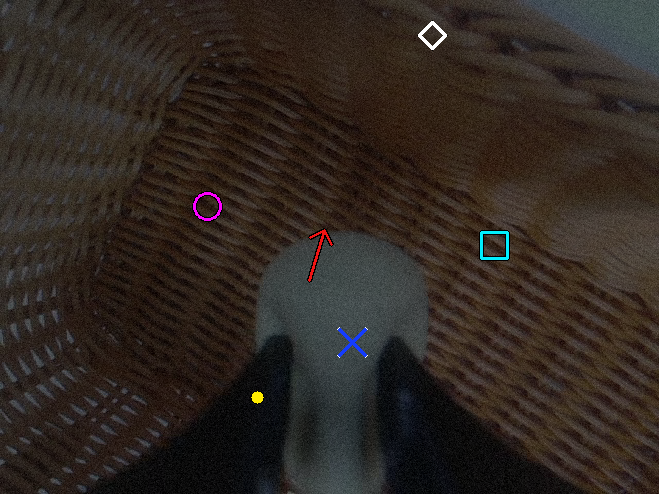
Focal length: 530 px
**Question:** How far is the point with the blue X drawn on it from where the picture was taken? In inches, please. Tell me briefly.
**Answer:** I'd say 4.3 inches.

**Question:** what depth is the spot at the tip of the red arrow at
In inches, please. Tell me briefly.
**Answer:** Somewhere near 7.5 inches.

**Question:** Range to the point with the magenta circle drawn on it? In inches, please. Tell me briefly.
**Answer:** Depth: 7.8 inches.

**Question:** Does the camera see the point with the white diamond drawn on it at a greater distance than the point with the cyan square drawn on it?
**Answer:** No

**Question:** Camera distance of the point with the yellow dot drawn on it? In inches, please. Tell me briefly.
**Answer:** Roughly 3.6 inches from the viewpoint.

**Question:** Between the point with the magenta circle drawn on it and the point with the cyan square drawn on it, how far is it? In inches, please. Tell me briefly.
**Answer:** Approximately 4.1 inches.

